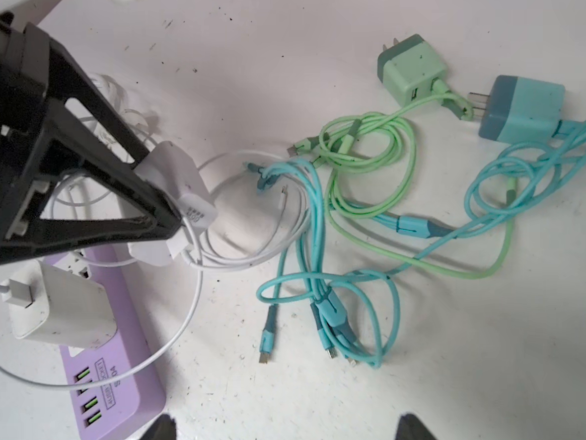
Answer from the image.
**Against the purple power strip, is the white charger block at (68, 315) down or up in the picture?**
Up.

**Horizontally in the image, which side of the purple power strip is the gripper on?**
Right.

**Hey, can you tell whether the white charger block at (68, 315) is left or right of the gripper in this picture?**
Left.

